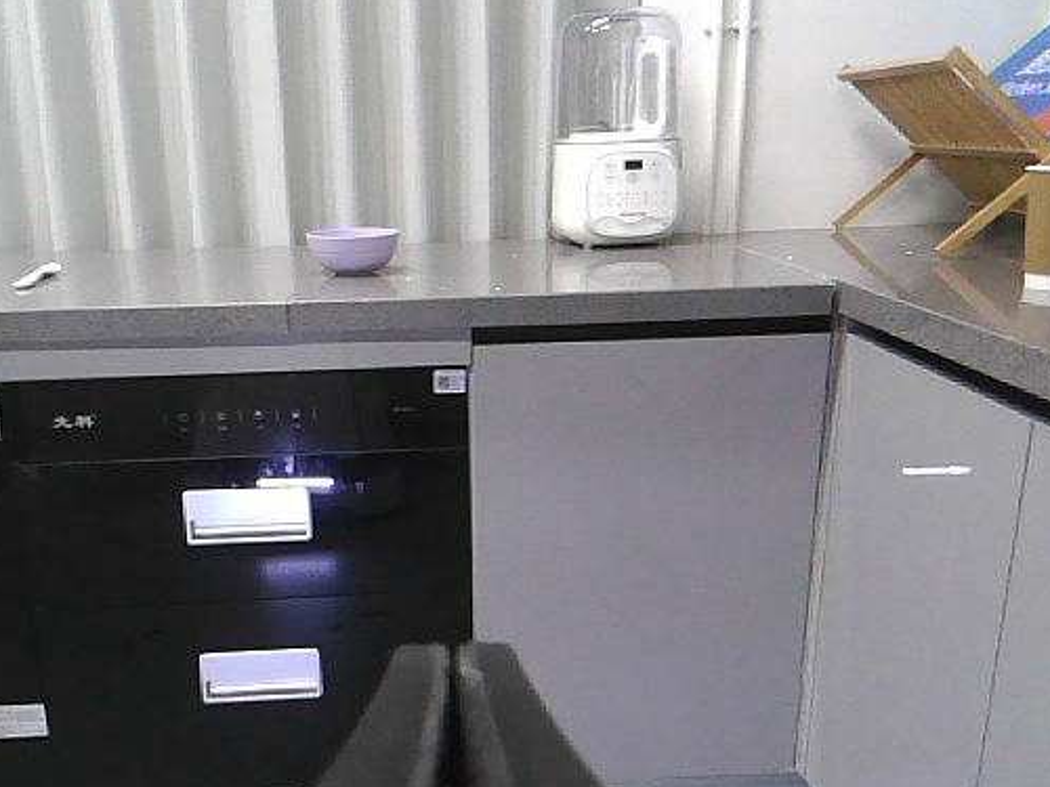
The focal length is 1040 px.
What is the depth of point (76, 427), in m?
1.281
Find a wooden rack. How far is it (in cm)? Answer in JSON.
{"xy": [939, 105], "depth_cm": 156.9}
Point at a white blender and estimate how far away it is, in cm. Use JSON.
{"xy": [618, 133], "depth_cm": 169.4}
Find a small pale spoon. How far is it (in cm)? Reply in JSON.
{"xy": [38, 275], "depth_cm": 150.8}
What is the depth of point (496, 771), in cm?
8.8
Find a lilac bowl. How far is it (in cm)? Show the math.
Position in the image: (353, 246)
Edge pixels: (309, 251), (395, 251)
Size in the image = 395 - 309 = 86 px
Physical size ≈ 12.3 cm
Distance = focal length · physical size / size in the image = 1040 · 12.3 / 86 = 148.7 cm
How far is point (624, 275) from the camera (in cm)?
143.8
